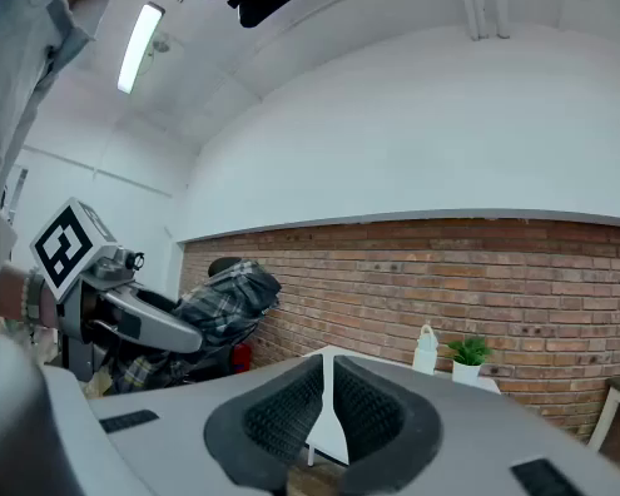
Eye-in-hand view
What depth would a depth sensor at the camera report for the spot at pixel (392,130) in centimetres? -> about 94.0 cm
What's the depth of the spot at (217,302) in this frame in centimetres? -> about 19.1 cm
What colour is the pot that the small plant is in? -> The plant's pot is white.
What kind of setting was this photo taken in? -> An indoor room
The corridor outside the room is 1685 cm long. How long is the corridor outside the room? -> 1685 cm
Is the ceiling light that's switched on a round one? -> No, the lit ceiling light is a long, straight one.
